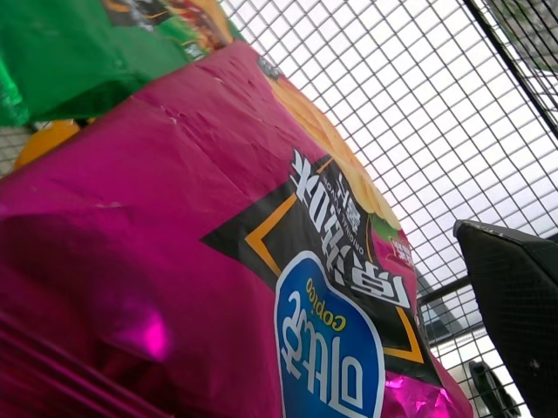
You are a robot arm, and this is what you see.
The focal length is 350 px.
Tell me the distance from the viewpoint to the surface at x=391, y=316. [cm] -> about 11.6 centimeters
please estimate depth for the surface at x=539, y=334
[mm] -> about 67 millimeters
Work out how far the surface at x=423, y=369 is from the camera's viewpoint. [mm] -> about 111 millimeters
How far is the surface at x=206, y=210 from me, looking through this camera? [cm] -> about 7.7 centimeters
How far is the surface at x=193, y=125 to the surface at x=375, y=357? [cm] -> about 8.3 centimeters
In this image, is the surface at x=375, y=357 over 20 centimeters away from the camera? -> no
